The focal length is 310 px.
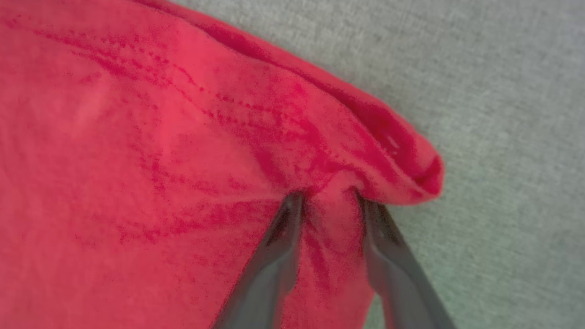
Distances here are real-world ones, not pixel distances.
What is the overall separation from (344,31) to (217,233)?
2.85 inches

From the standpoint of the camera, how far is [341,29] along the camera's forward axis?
90mm

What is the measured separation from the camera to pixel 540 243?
0.083 m

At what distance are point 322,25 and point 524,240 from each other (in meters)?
0.092

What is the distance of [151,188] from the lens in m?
0.097

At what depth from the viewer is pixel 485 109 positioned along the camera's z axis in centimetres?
8.8

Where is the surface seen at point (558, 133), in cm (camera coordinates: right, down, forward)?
(8.2, -1.0, 8.3)

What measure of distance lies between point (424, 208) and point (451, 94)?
0.119ft

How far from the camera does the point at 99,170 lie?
9.9cm

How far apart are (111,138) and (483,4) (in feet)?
0.393

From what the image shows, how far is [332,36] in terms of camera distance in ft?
0.297

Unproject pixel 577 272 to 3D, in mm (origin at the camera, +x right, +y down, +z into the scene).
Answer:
(91, 34, 82)

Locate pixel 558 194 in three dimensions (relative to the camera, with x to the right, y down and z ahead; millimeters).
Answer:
(84, 9, 84)

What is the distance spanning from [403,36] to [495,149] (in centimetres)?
4.5

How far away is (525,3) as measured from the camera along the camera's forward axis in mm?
83

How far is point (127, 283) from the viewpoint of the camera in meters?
0.100

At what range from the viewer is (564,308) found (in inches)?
3.28

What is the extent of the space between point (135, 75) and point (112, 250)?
0.182ft
